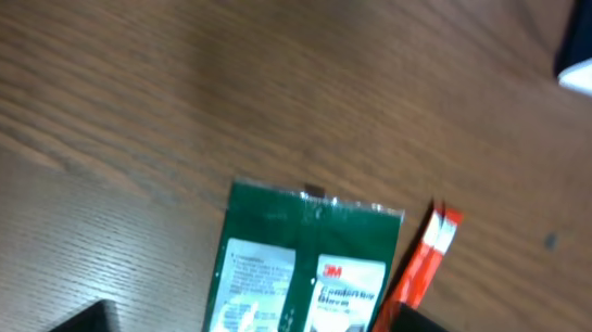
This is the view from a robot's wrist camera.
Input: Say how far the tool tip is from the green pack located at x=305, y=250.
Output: Around 17.2 centimetres.
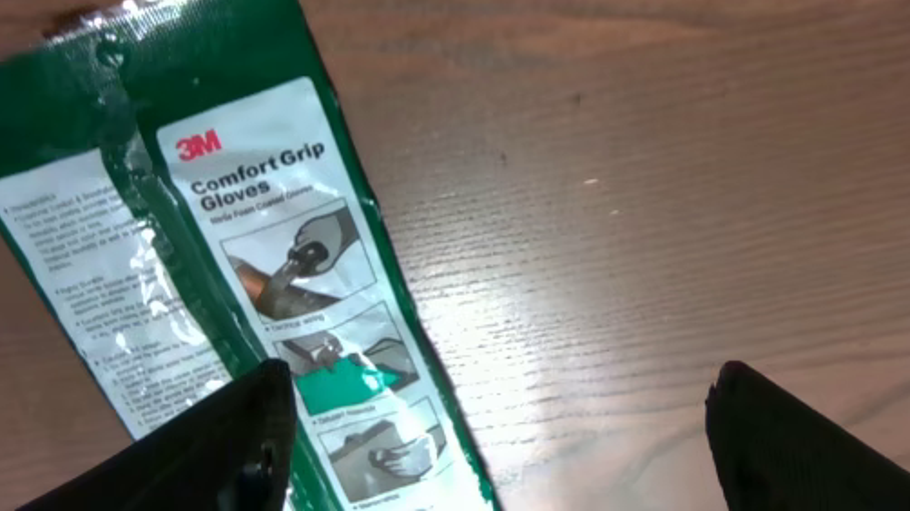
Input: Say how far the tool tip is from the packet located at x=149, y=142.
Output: Around 18.4 centimetres.
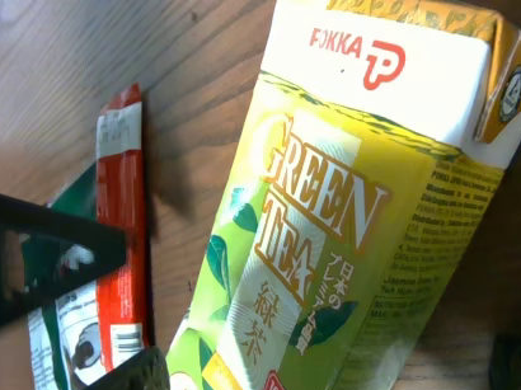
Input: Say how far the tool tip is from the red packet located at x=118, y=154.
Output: Around 16.3 centimetres.
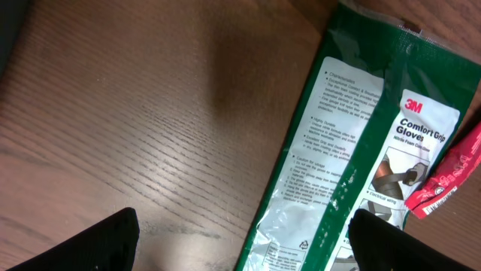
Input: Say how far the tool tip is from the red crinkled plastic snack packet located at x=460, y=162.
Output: Around 21.1 centimetres.
